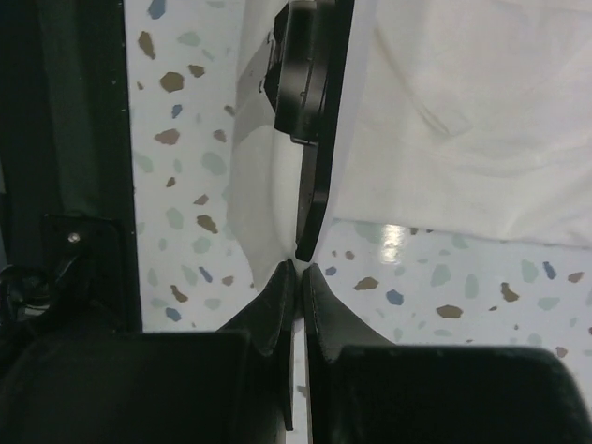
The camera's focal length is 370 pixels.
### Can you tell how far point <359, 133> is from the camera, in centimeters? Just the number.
26.8

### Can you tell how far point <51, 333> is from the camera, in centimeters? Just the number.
26.9

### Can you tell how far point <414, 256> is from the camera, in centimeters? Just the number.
28.8

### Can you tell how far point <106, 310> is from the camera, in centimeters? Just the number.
31.5

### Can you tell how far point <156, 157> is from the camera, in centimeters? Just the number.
29.4

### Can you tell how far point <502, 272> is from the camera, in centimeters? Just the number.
28.1

